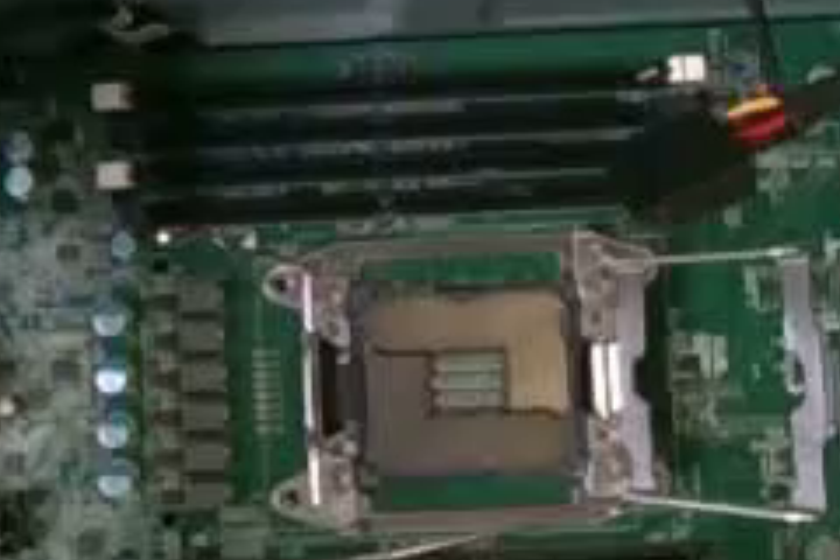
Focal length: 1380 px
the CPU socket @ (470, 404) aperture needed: 85 millimeters.
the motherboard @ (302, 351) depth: 362 millimeters.
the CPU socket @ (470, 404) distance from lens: 359 millimeters.
